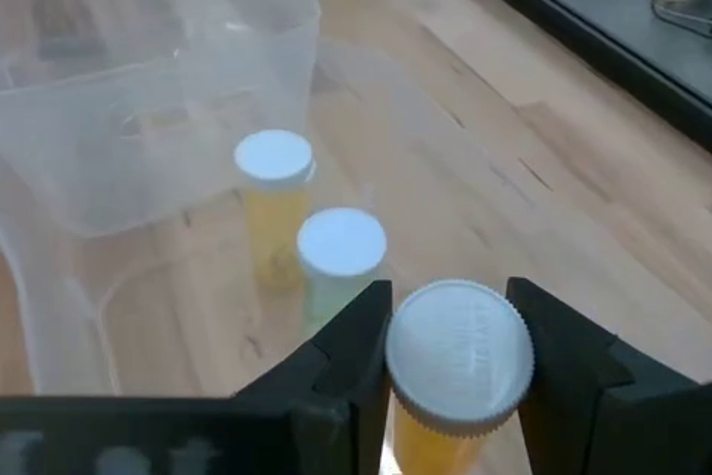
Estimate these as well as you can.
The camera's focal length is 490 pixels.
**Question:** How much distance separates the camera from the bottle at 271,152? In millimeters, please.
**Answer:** ~173 mm

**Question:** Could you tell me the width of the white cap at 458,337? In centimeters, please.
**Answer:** ~2.4 cm

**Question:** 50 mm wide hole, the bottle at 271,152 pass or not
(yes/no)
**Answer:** yes

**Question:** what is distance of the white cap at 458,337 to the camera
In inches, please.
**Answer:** ~3.4 in

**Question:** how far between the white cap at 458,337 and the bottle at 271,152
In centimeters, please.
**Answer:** ~11.0 cm

